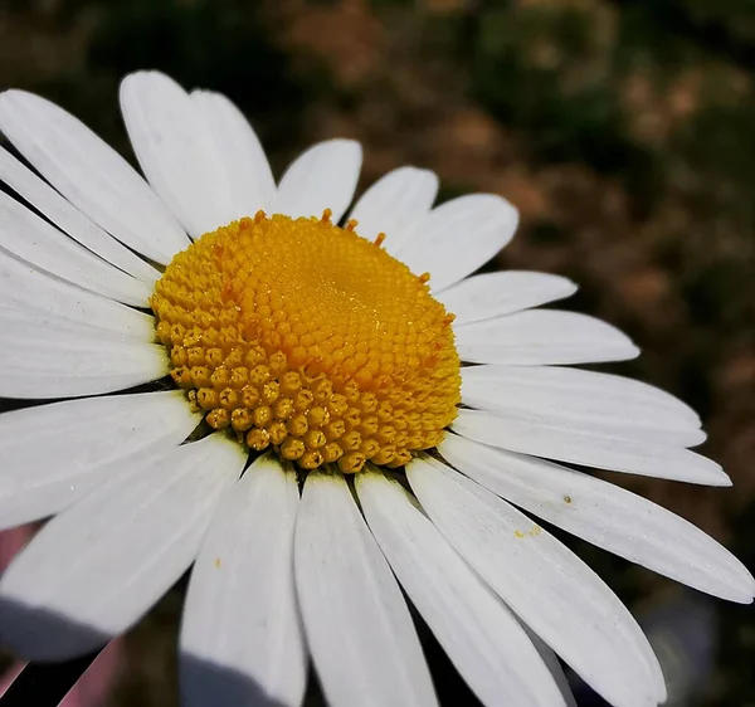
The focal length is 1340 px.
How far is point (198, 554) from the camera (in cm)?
5.7
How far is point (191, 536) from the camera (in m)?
0.057
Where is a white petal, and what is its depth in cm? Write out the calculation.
Position in the image: (588, 448)
Opposite edges: (454, 423), (726, 476)
Apparent span = sqrt((726 - 454)**2 + (476 - 423)**2) = 277 px
True span ~ 1.4 cm
Distance from the camera = focal length * true span / apparent span = 1340 * 1.4 / 277 = 6.8 cm
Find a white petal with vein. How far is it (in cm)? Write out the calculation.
Position in the image: (605, 518)
Opposite edges: (442, 443), (754, 586)
Apparent span = sqrt((754 - 442)**2 + (586 - 443)**2) = 343 px
True span ~ 1.7 cm
Distance from the camera = focal length * true span / apparent span = 1340 * 1.7 / 343 = 6.6 cm
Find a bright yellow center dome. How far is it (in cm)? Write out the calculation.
Position in the image: (308, 342)
Opposite edges: (165, 272), (454, 413)
Apparent span = sqrt((454 - 165)**2 + (413 - 272)**2) = 322 px
True span ~ 1.6 cm
Distance from the camera = focal length * true span / apparent span = 1340 * 1.6 / 322 = 6.7 cm
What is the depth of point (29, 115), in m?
0.070
